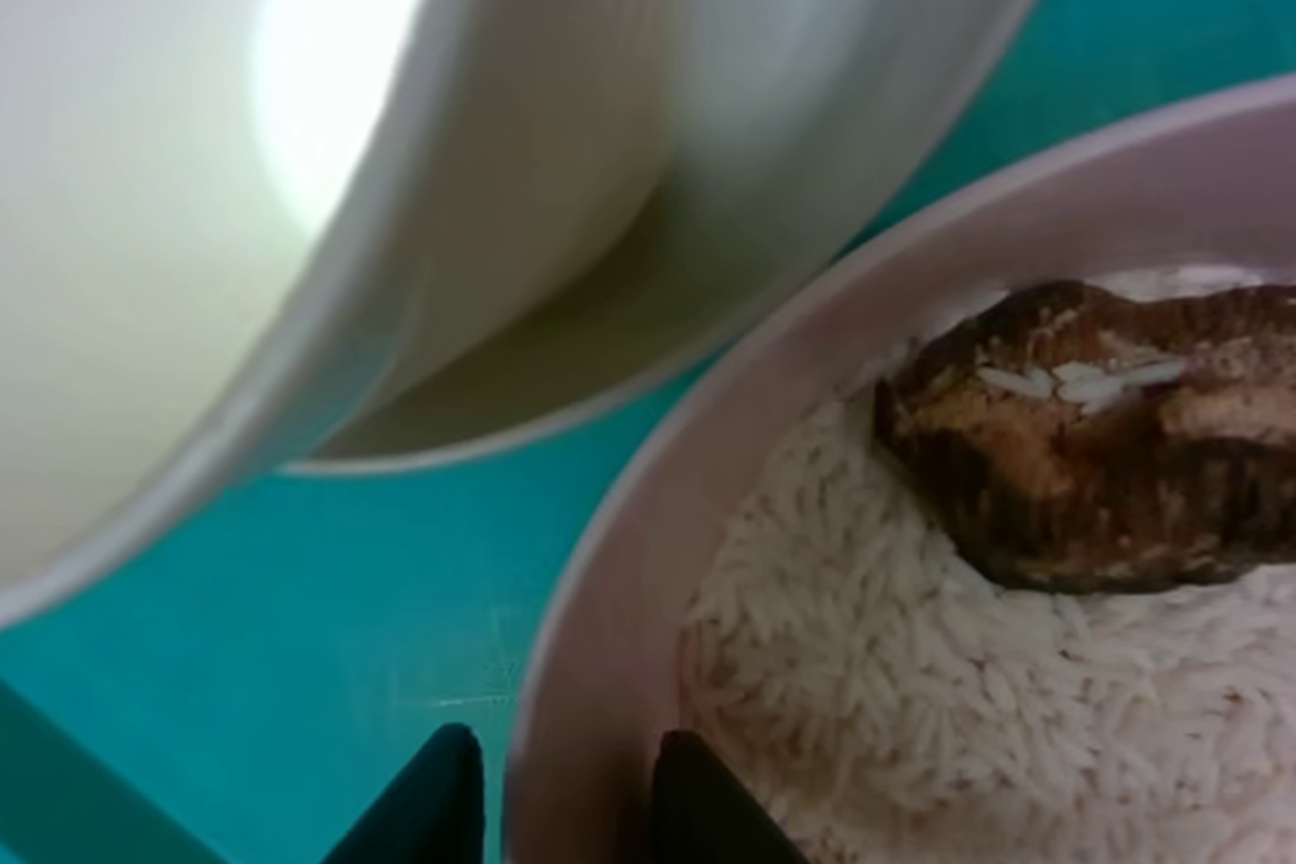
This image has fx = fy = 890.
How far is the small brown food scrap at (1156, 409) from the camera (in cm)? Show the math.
True size ≈ 3.0 cm
Opposite edges: (1156, 300), (1156, 590)
Apparent size = 590 − 300 = 290 px
Distance from the camera = focal length × true size / apparent size = 890 × 3.0 / 290 = 9.2 cm
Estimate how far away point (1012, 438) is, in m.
0.090
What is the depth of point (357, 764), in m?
0.137
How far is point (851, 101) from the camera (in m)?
0.098
